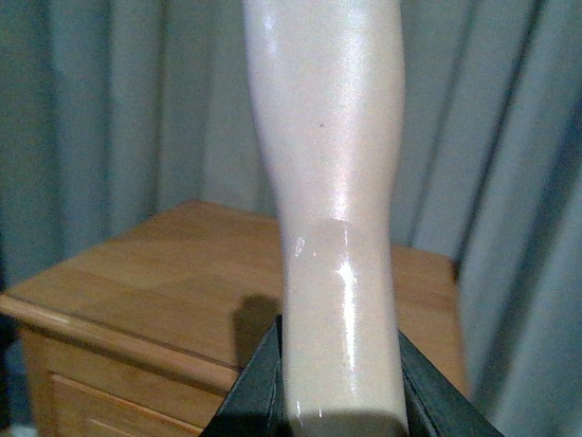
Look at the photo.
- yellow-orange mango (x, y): no yellow-orange mango in this image
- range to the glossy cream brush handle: 8.9 cm
